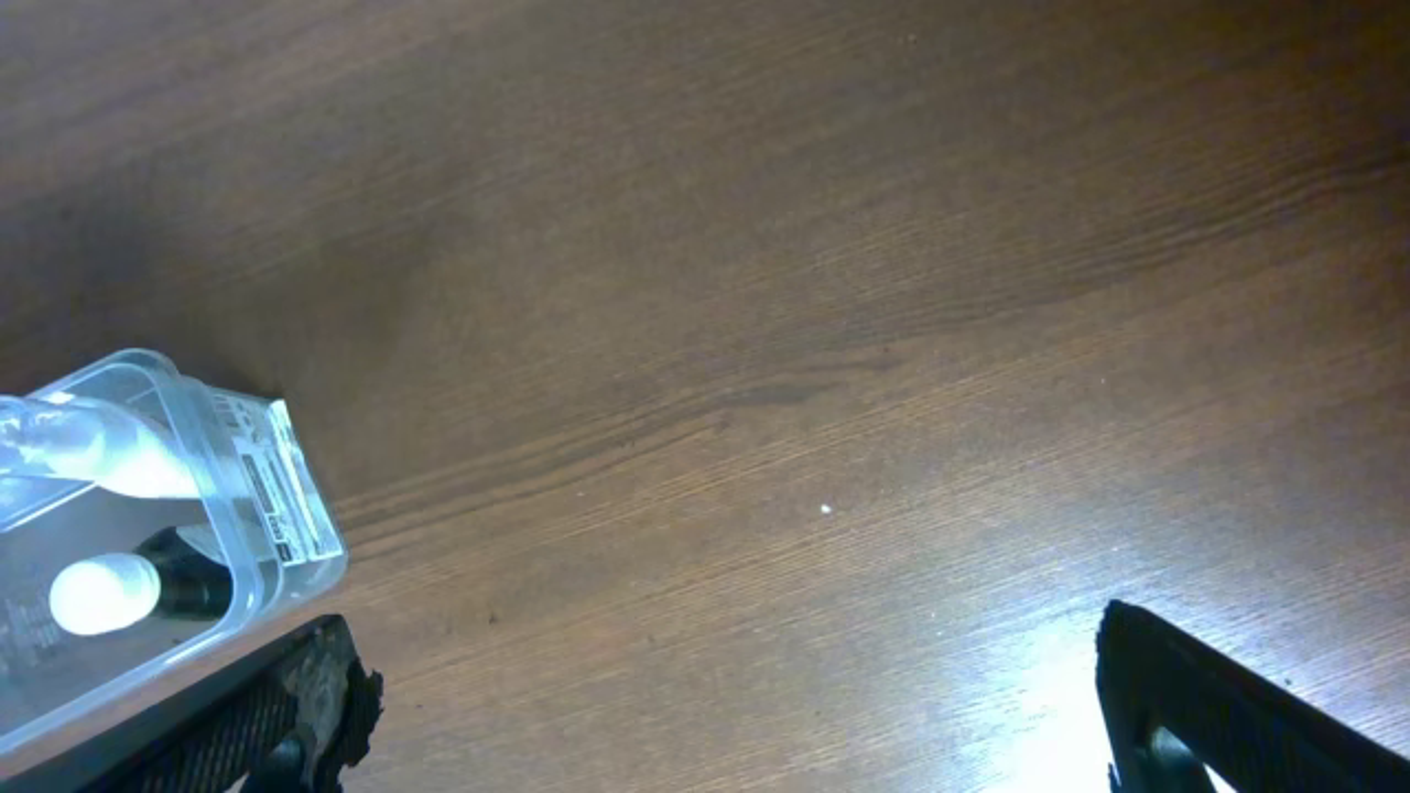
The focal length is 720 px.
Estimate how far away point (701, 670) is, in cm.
37.9
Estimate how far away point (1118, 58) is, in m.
0.41
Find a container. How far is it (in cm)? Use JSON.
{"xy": [71, 520], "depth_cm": 40.4}
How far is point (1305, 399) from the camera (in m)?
0.38
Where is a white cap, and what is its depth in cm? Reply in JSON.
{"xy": [104, 591], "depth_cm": 28.1}
